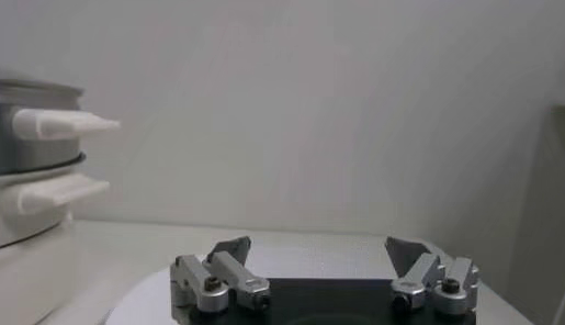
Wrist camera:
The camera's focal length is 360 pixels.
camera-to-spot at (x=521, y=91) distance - 64.4 centimetres.
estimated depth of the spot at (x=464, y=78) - 63.7 centimetres.
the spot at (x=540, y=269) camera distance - 69.7 centimetres.
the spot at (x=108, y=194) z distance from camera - 64.8 centimetres.
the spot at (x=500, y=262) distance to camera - 69.2 centimetres.
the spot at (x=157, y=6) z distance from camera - 60.9 centimetres.
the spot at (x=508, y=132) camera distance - 65.4 centimetres.
